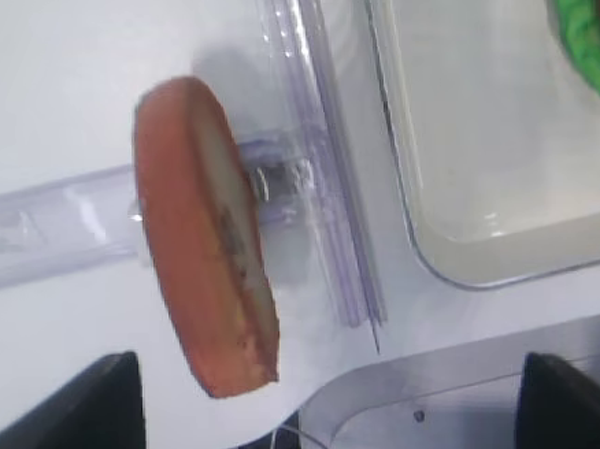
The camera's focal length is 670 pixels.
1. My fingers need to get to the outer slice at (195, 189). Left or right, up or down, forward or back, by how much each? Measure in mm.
Left by 32 mm, up by 19 mm, forward by 52 mm.
